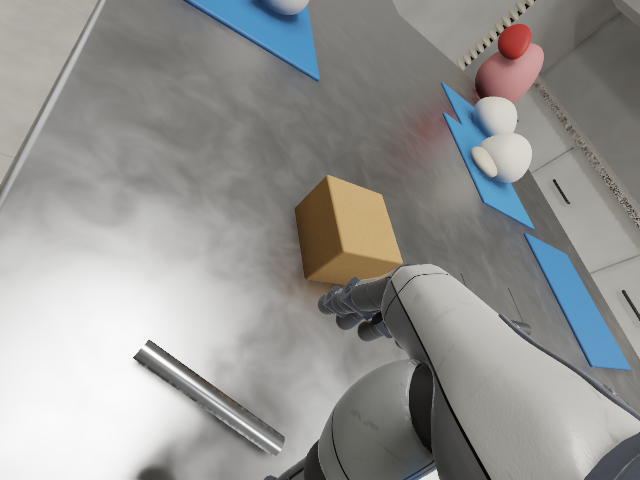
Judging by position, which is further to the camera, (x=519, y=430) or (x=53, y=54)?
(x=53, y=54)

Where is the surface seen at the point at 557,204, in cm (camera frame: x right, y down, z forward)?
(216.1, -32.3, 302.7)

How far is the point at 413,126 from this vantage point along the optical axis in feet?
2.733

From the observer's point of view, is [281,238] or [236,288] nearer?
[236,288]

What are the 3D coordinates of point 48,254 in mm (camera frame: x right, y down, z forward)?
(-197, 11, 241)

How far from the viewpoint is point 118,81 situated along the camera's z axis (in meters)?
0.355

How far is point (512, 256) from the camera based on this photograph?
0.798m

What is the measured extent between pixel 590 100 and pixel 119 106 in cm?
532.1

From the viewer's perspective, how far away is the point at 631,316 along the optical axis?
2.444 meters

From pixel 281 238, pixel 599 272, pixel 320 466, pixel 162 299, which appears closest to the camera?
pixel 320 466

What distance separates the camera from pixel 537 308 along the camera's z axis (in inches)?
28.84

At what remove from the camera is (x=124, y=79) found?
0.361 metres

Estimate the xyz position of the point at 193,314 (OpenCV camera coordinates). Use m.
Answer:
(-0.107, 0.063, 0.282)

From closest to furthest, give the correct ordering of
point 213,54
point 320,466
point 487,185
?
point 320,466 < point 213,54 < point 487,185

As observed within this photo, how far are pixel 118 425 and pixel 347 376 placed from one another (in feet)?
0.673

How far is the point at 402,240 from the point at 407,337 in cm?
44.4

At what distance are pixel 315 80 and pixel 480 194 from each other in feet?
1.716

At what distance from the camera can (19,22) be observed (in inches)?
51.04

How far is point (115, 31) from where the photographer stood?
0.388 metres

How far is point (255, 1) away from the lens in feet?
2.065

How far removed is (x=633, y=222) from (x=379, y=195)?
3.174 meters

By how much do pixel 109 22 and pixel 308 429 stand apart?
493mm

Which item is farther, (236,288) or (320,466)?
(236,288)
